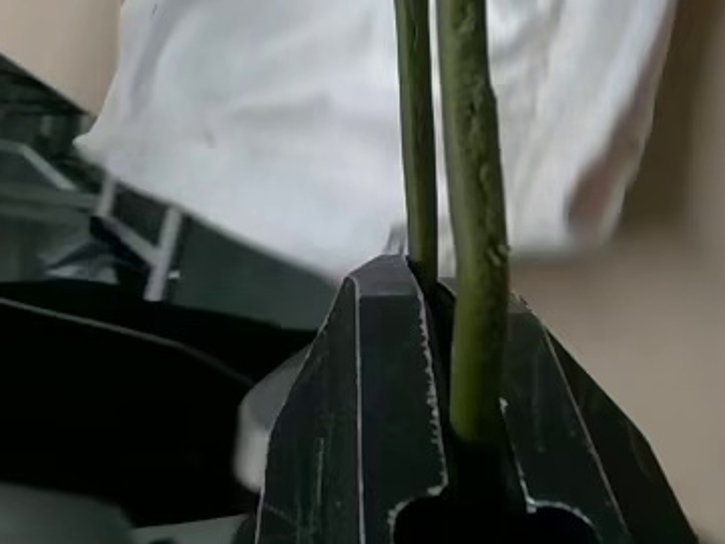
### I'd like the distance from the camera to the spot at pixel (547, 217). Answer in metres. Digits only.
0.186

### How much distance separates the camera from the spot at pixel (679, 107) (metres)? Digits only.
0.182

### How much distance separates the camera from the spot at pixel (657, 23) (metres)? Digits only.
0.176

